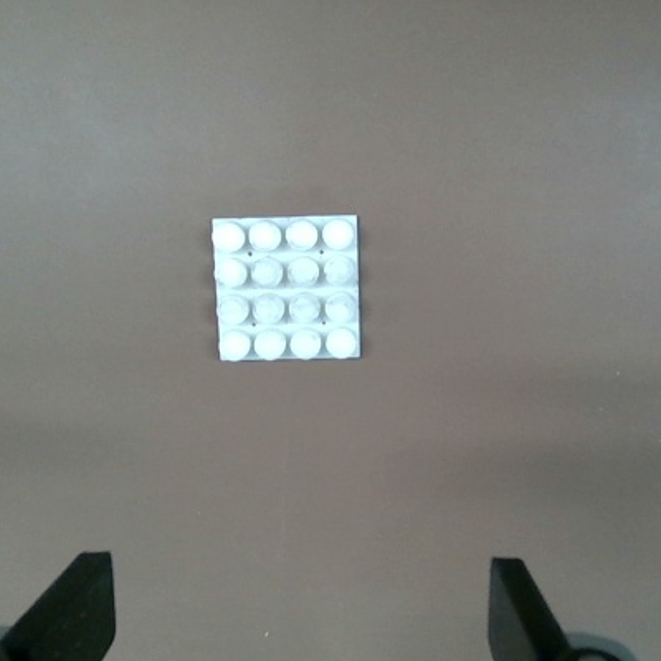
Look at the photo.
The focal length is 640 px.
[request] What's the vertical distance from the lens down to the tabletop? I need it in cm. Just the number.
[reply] 57.5
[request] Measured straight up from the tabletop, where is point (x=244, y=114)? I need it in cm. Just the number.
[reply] 0.0
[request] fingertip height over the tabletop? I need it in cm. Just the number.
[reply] 42.4
